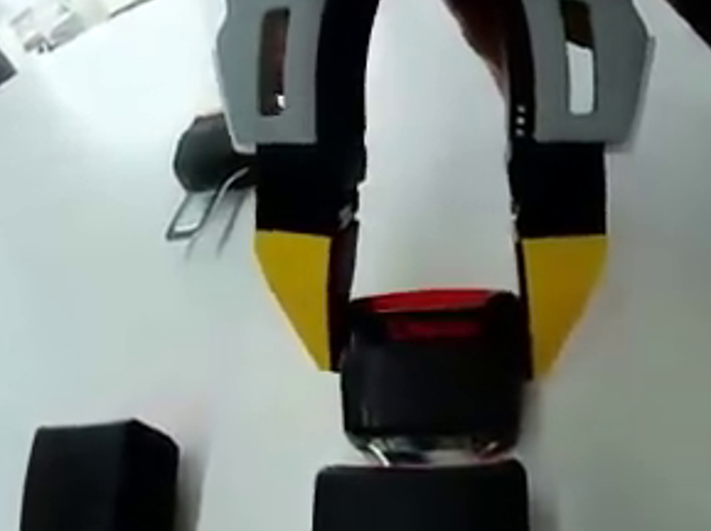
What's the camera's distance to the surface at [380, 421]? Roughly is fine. Roughly 5 inches
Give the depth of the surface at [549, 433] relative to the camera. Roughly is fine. Roughly 5 inches
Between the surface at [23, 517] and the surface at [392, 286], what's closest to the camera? The surface at [23, 517]
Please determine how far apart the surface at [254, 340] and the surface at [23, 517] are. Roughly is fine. Roughly 4 inches
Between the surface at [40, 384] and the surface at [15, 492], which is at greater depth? The surface at [40, 384]
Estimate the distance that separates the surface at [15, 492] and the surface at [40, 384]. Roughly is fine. Roughly 2 inches
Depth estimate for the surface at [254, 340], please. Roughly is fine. Roughly 7 inches
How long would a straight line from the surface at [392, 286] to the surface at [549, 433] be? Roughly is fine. Roughly 3 inches
